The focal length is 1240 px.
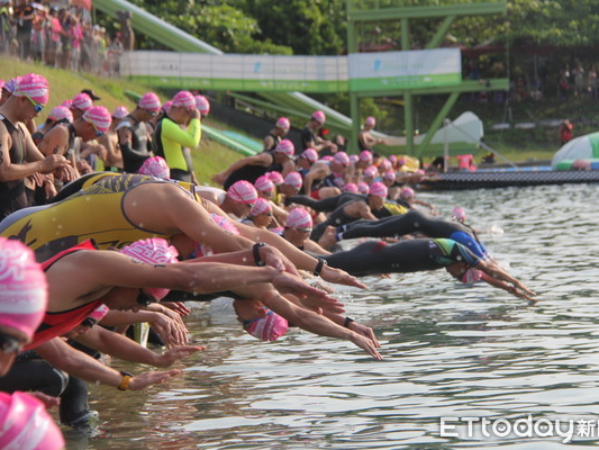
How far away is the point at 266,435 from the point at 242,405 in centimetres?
104

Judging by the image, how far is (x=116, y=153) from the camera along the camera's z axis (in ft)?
48.8

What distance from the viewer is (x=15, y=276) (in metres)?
3.92

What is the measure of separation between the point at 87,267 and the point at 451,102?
123 feet

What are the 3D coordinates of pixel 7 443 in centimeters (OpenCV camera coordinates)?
(-92, 68, 389)

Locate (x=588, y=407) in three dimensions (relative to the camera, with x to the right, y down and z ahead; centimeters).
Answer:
(185, 117, 793)

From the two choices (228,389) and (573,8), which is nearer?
(228,389)

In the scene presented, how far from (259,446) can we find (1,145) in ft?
11.7

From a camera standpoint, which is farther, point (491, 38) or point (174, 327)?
point (491, 38)

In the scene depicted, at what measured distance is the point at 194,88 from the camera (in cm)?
3965

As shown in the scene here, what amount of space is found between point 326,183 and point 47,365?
15.9 m

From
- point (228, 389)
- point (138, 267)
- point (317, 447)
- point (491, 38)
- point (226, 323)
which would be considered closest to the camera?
point (138, 267)

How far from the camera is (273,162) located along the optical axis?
2007cm

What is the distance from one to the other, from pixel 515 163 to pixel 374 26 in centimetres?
777

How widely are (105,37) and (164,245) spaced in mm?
30337

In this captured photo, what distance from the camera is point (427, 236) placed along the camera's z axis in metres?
15.6

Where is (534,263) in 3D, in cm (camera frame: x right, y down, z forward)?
(322, 53, 1693)

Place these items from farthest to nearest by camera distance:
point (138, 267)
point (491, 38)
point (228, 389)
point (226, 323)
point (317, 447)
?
point (491, 38) > point (226, 323) > point (228, 389) > point (317, 447) > point (138, 267)

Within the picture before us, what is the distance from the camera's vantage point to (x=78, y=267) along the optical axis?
19.7 ft

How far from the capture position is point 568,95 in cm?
5723

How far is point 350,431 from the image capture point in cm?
760

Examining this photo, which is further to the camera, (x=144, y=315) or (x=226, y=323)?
(x=226, y=323)

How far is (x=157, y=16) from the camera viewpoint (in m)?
48.1
